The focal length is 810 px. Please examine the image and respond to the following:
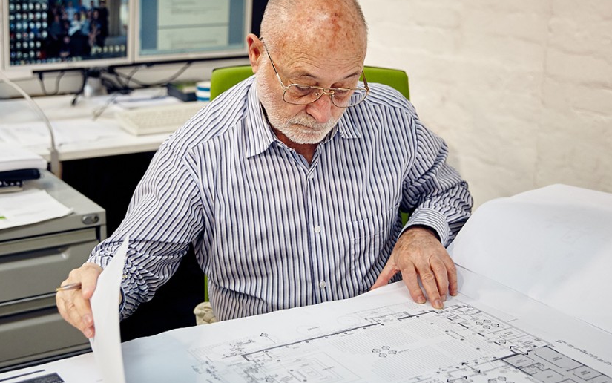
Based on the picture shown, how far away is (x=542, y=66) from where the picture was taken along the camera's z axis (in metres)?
2.37

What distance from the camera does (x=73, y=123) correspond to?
2.61 m

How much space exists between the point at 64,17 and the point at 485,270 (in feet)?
6.30

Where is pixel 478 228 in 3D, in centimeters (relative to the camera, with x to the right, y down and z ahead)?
(29, 6, 137)

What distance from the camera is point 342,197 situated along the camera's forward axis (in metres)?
1.49

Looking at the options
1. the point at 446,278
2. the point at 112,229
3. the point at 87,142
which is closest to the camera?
the point at 446,278

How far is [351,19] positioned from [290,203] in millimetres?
346

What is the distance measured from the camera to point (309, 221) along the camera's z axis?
146cm

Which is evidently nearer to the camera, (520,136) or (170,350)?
(170,350)

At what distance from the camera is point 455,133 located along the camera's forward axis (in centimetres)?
276

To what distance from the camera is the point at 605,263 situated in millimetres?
1212

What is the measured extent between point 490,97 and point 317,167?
50.0 inches

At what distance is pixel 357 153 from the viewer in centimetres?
152

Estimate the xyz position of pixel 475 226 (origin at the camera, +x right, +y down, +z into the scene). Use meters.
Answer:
(0.28, 0.06, 1.37)

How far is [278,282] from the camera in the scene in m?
1.45

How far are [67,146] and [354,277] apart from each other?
3.81ft

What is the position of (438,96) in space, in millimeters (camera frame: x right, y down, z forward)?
(453, -326, 2817)

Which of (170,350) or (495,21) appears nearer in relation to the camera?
(170,350)

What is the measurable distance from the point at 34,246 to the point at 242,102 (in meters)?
0.72

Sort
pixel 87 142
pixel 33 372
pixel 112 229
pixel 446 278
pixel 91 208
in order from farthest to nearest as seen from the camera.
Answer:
pixel 112 229 > pixel 87 142 > pixel 91 208 > pixel 446 278 > pixel 33 372

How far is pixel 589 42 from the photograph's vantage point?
2.19 metres

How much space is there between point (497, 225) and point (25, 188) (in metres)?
1.25

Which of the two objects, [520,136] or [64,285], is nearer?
[64,285]
